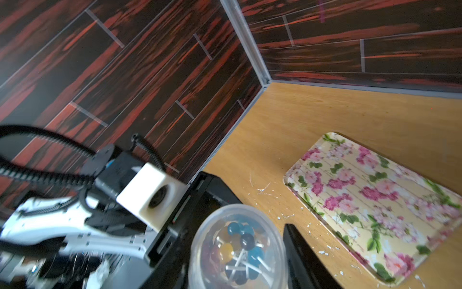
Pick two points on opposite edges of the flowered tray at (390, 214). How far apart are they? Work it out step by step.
Real size: about 21.2 cm
Edge pixels: (335, 236), (403, 167)
Size in pixels = sqrt((403 - 335)^2 + (236 - 167)^2) = 97 px
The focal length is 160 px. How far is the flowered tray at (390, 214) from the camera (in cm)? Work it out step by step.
Distance = focal length * real size / size in pixels = 160 * 21.2 / 97 = 35.0 cm
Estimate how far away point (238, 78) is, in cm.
81.4
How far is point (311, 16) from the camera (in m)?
0.497
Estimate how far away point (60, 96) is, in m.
0.477
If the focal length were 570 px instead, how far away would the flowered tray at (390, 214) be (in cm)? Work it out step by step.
Distance = focal length * real size / size in pixels = 570 * 21.2 / 97 = 124.6 cm
